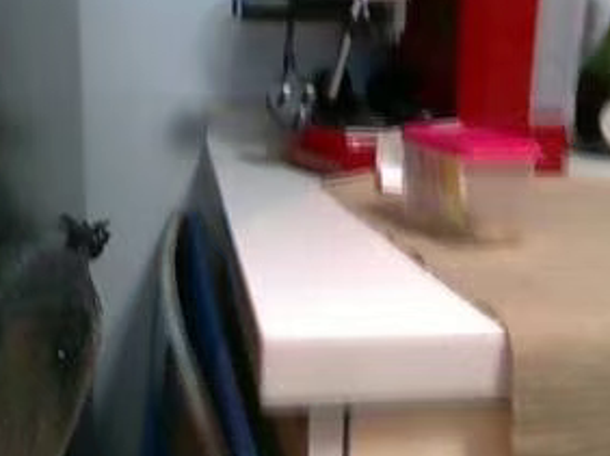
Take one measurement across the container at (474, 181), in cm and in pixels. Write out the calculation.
Actual size ≈ 8.3 cm
Edge pixels: (403, 170), (529, 191)
Apparent size = √((529 - 403)² + (191 - 170)²) = 128 px
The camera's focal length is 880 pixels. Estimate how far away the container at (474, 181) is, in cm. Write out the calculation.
Distance = focal length · actual size / apparent size = 880 · 8.3 / 128 = 57.1 cm
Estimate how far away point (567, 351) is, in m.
0.414
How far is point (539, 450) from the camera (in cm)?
42.5
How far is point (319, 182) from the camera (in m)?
0.760
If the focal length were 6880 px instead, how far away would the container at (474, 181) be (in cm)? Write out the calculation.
Distance = focal length · actual size / apparent size = 6880 · 8.3 / 128 = 446.1 cm
